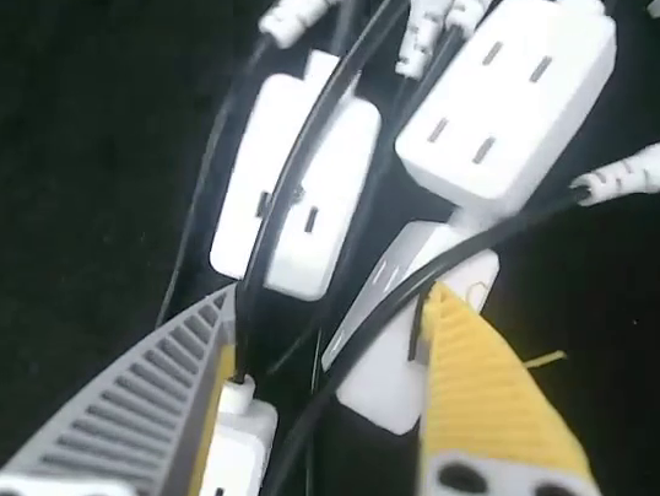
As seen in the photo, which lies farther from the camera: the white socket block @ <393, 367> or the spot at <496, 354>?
the white socket block @ <393, 367>
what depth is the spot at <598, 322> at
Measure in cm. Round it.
16 cm
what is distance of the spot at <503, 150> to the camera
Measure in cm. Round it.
12 cm
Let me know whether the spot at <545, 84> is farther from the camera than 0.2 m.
no
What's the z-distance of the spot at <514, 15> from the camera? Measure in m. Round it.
0.12 m
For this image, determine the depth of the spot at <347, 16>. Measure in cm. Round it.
13 cm
